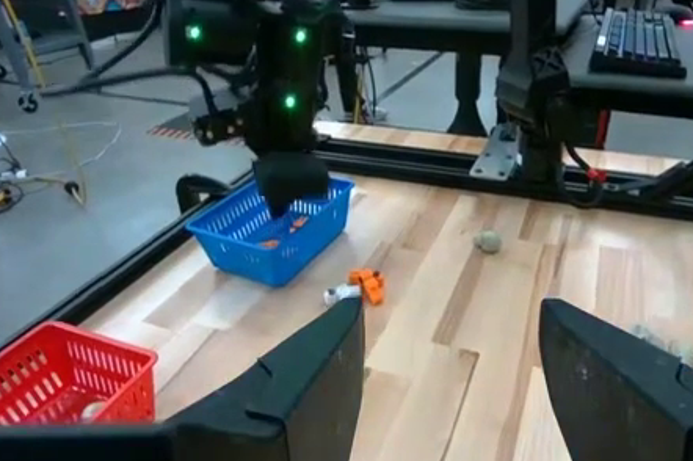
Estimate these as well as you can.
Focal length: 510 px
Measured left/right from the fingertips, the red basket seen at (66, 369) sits two hundred seventy-nine millimetres left.
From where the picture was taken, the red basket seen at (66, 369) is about three hundred ninety-five millimetres away.
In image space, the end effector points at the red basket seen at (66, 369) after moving down.
